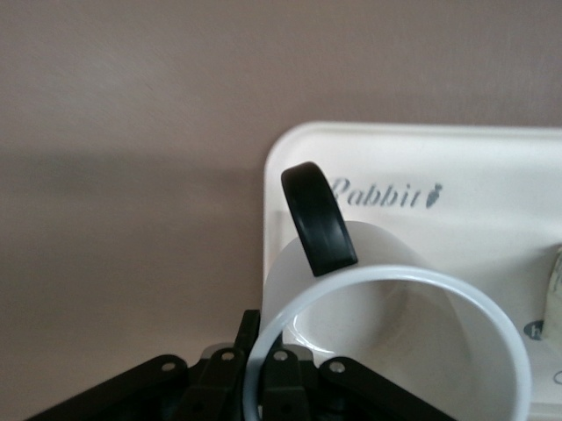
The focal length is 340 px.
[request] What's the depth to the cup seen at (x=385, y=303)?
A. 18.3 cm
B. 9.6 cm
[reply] A.
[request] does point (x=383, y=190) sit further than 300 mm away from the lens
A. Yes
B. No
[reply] B.
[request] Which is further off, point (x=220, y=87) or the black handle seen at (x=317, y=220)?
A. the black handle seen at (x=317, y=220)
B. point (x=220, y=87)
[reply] B.
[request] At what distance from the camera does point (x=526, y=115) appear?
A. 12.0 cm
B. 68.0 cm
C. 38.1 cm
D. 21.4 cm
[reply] D.
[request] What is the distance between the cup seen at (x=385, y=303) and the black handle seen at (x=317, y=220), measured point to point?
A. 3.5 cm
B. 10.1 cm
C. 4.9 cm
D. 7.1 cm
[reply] B.
